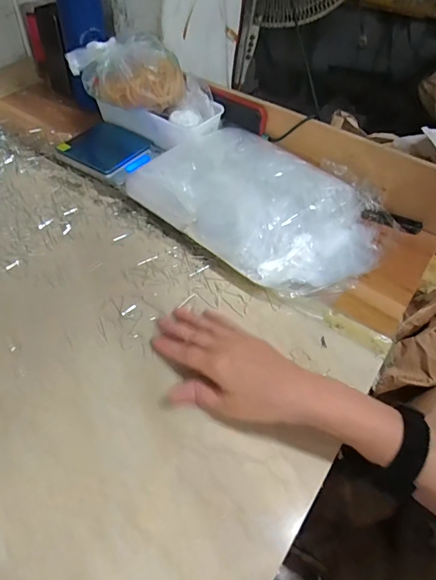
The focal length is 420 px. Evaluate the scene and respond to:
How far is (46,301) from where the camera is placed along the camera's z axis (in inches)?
17.26

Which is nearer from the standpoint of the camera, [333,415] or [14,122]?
[333,415]

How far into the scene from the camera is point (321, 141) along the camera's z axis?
0.573 metres

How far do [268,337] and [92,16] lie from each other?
525 mm

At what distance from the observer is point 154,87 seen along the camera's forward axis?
1.834 ft

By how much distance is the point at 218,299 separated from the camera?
1.510ft

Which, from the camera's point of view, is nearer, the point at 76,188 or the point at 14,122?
the point at 76,188

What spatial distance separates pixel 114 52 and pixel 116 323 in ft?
1.214

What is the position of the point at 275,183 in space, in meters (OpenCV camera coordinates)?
(0.071, -0.130, 0.512)

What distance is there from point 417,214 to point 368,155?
0.101 m

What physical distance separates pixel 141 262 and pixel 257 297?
14.0 cm

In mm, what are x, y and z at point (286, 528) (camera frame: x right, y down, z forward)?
(53, 183, 320)

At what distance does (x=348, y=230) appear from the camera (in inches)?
19.86

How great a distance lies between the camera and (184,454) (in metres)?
0.349

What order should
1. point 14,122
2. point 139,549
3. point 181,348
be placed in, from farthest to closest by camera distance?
point 14,122 > point 181,348 > point 139,549

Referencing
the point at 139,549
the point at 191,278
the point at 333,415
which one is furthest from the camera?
the point at 191,278

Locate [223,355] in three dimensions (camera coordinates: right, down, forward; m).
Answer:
(0.005, 0.059, 0.372)

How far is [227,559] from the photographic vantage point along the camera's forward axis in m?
0.304

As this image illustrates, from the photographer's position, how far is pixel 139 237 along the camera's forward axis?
513 millimetres

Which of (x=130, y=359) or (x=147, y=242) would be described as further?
(x=147, y=242)

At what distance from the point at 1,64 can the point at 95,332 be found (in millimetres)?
635

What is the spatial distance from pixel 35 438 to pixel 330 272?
332 mm

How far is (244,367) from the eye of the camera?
0.361 metres
